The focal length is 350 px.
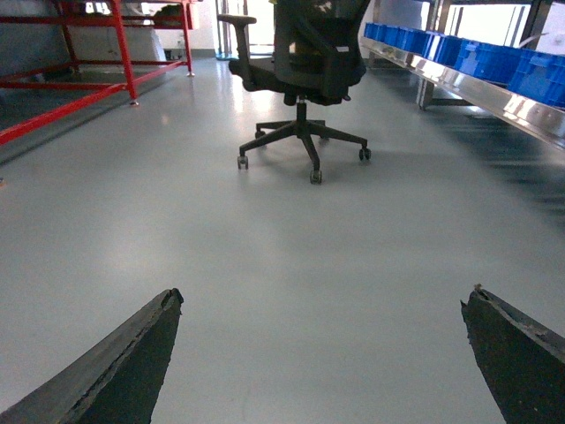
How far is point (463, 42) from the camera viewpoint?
1.773 metres

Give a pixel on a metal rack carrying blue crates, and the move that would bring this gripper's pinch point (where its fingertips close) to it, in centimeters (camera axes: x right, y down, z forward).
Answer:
(494,62), offset (91.7, -72.7, 147.1)

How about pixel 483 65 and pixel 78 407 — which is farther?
pixel 483 65

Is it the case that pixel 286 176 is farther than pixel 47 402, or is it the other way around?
pixel 286 176

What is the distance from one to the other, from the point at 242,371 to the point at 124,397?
732 millimetres

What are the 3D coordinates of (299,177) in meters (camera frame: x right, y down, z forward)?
(0.051, -0.188, 1.587)

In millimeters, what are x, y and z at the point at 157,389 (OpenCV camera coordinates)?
(-34, 44, 90)

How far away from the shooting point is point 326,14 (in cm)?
135.6

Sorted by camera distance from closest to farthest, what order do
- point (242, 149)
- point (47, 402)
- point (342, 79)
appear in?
1. point (47, 402)
2. point (342, 79)
3. point (242, 149)

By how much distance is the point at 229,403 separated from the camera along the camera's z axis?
68.8cm

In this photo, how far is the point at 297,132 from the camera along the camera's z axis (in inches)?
67.10

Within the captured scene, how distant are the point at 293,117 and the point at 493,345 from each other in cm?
244.2

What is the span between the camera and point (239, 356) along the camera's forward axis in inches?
30.70

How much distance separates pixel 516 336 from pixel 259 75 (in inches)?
61.16

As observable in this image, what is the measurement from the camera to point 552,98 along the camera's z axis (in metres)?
1.225

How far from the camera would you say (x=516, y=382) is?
7.9 centimetres

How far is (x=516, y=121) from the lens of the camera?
4.291ft

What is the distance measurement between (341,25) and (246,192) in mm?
772
